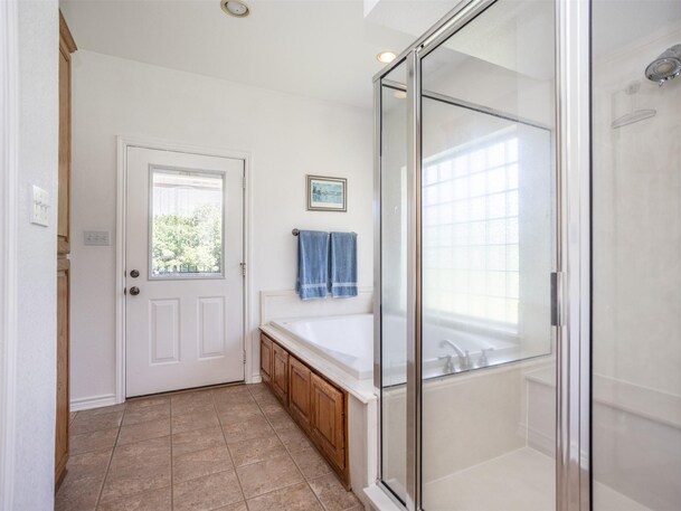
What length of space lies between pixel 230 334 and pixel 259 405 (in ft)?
2.21

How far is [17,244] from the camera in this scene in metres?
0.91

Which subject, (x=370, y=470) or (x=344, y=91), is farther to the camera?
(x=344, y=91)

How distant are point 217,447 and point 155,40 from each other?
2.61 meters

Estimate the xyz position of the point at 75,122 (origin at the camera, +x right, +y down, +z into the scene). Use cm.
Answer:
(-185, -93, 257)

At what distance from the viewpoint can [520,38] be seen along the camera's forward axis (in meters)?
1.19

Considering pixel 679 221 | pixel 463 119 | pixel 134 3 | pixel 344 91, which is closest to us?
pixel 679 221

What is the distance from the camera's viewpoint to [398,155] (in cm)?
157

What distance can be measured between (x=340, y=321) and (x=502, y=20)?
2.48m

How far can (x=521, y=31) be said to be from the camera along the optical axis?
118cm

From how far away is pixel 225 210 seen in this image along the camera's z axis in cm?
301

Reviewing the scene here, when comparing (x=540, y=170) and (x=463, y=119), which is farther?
(x=463, y=119)

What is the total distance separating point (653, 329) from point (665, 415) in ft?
0.85

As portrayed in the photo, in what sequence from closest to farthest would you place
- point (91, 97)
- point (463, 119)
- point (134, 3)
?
1. point (463, 119)
2. point (134, 3)
3. point (91, 97)

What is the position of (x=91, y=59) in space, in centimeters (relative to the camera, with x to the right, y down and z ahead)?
(-178, -140, 262)

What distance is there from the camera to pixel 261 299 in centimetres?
312

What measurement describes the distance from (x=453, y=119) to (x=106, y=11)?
85.7 inches

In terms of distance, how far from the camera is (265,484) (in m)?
1.70

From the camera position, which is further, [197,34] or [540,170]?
[197,34]

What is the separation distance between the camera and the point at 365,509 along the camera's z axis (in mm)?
1538

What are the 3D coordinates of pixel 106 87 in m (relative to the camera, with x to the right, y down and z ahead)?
(-1.69, -1.21, 2.66)

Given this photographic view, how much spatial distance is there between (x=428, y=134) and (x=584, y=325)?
893 mm

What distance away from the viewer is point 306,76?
9.59 ft
